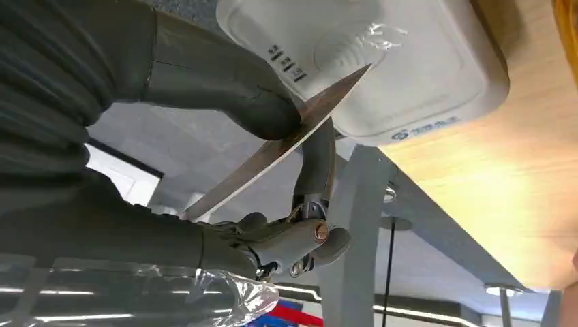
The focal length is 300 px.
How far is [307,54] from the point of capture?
0.137 m

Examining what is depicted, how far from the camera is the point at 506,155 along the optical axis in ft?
0.700

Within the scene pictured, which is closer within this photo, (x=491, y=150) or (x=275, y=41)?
(x=275, y=41)

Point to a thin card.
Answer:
(286, 140)

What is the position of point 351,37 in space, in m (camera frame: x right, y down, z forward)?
(0.026, -0.054, 0.124)

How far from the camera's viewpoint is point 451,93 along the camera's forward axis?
13.6 centimetres

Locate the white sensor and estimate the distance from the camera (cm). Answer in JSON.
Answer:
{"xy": [408, 62], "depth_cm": 12.7}

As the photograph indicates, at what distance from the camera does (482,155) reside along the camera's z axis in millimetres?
220

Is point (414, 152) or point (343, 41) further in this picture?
point (414, 152)

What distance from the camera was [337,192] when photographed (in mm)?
1383

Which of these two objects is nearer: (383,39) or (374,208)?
(383,39)

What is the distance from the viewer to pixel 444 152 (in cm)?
22.7

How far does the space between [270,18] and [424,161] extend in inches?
7.03

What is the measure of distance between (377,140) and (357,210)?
1.169 m

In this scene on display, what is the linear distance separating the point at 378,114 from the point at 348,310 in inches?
44.21

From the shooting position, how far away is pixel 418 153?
23.4 centimetres

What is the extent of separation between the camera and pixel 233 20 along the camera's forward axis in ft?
0.424

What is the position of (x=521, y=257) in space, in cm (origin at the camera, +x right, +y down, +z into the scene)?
(31.1, 12.3, 39.2)

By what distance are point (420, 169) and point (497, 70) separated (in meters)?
0.138
